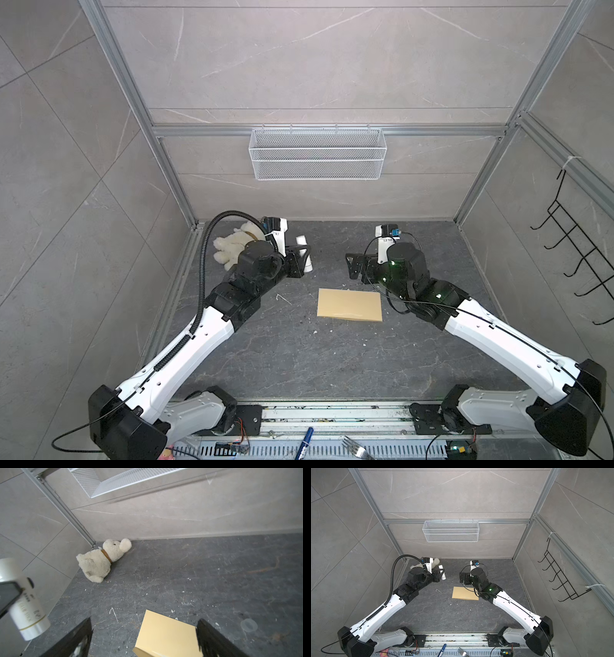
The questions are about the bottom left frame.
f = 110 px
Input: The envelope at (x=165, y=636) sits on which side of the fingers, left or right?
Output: Right
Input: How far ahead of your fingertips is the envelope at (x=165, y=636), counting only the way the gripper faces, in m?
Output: 0.130 m
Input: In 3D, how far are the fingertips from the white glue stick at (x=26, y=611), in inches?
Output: 5.5 in
